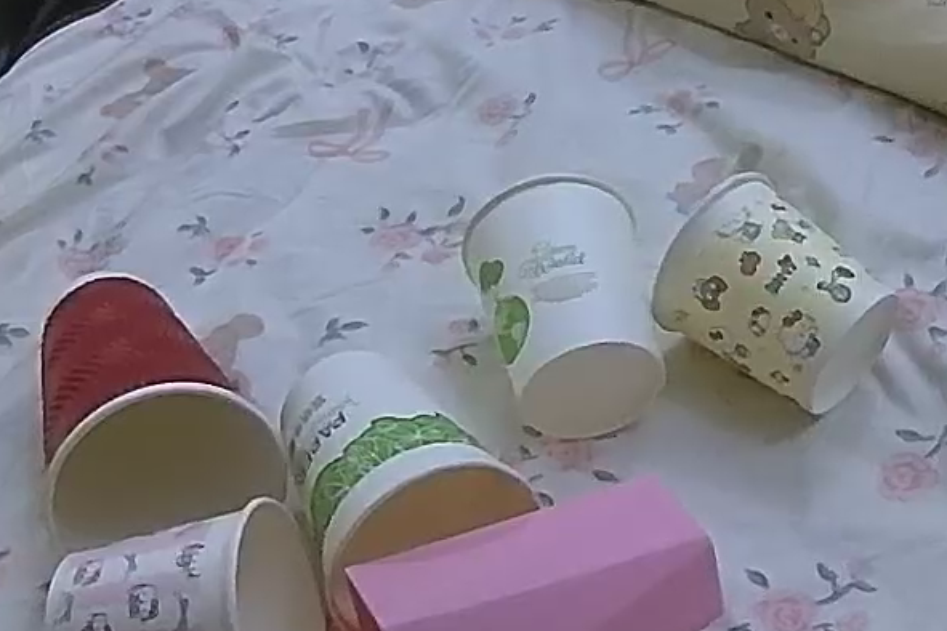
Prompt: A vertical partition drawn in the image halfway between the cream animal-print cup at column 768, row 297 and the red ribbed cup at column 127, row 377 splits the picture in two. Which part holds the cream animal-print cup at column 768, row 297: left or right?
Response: Right

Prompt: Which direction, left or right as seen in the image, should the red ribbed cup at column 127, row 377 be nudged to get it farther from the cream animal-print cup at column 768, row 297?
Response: Left

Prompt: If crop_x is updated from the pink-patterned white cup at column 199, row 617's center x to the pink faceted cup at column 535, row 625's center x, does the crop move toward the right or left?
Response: Right

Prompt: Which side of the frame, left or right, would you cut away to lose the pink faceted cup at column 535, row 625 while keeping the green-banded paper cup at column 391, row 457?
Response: Right

